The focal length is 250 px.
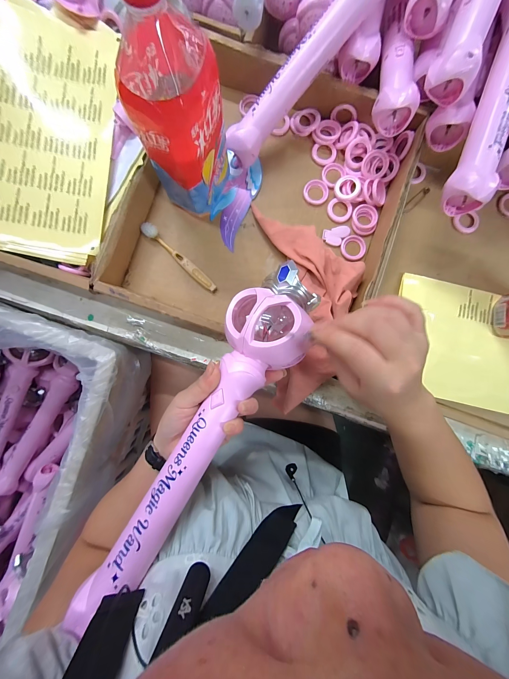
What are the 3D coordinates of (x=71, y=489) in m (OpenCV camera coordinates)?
(-0.252, 0.207, 0.339)

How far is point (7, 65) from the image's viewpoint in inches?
12.34

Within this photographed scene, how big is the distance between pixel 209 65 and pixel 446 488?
0.469 m

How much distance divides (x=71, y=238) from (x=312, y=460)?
1.597 feet

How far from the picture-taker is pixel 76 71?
32.5 cm

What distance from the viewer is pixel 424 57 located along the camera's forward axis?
0.302 meters

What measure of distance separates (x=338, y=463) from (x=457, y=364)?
296 millimetres

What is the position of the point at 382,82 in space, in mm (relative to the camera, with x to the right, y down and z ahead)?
(161, -323, 309)

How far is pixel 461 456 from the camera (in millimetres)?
275

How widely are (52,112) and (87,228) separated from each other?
15.4 cm

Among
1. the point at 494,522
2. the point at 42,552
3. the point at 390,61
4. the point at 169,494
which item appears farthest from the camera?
the point at 42,552

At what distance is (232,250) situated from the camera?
370 mm

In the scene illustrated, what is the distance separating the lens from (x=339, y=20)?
276 millimetres

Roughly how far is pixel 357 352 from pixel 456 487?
0.216 meters

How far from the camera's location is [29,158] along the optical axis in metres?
0.317

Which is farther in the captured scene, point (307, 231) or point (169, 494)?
point (307, 231)

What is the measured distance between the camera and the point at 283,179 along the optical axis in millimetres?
382

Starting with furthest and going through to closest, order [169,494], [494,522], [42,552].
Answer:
[42,552] → [494,522] → [169,494]

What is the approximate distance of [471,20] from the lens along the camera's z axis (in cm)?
25.7

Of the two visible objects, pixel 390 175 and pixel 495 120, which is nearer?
pixel 495 120

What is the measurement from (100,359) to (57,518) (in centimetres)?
22.6

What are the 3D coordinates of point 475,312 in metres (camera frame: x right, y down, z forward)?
(0.334, -0.041, 0.370)

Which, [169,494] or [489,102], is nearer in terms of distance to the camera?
[169,494]
